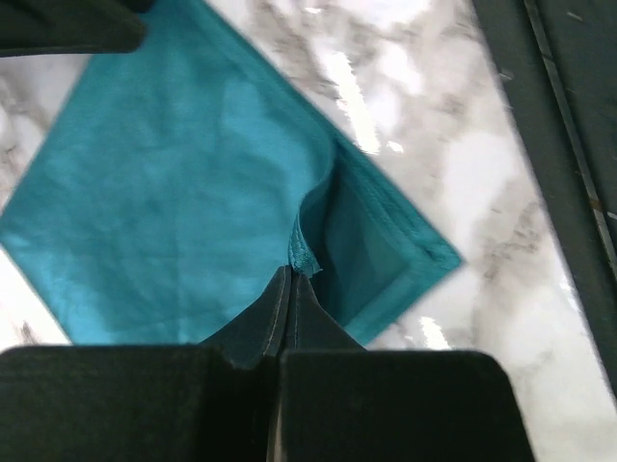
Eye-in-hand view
Input: Is point (359, 267) set back farther from the camera than point (214, 238)? True or false?
Output: false
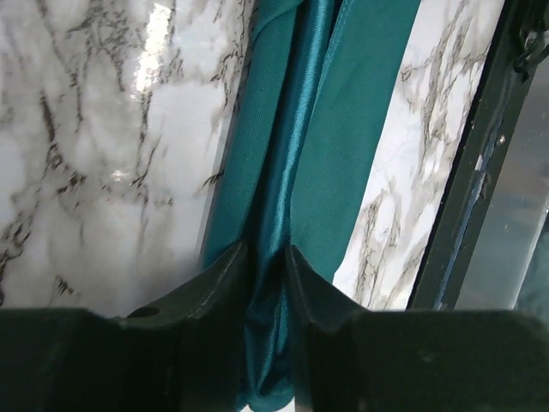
Input: Is point (516, 202) set back farther from the camera than point (485, 330)? True or false?
Output: true
